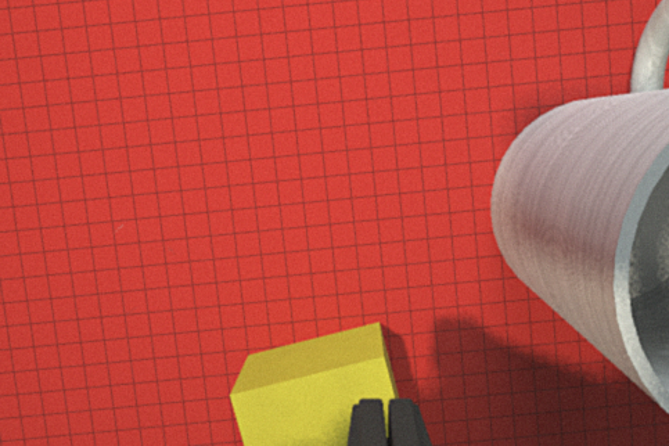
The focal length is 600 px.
Prompt: Hey, is the mug within 31 millimeters of your fingertips right now? Yes or no?
Response: No

Prompt: if the hand moves 65 millimeters straight ahead, does it still fall short of the spot at pixel (177, 409)
Yes or no?
Response: Yes

Prompt: Would the hand remain short of the spot at pixel (438, 205) following a 50 millimeters forward move along its axis? Yes or no?
Response: Yes

Prompt: How far left or right of the fingertips is the spot at pixel (177, 409)?
Response: 75 millimeters left, more or less.

Prompt: In the gripper frame, how far must I translate up or down so I'm aligned with the spot at pixel (438, 205)?
Response: 22 millimeters up relative to the gripper axis.

Prompt: Identify whether the spot at pixel (438, 205) is left or right of the gripper in the image.
Response: The spot at pixel (438, 205)? right.

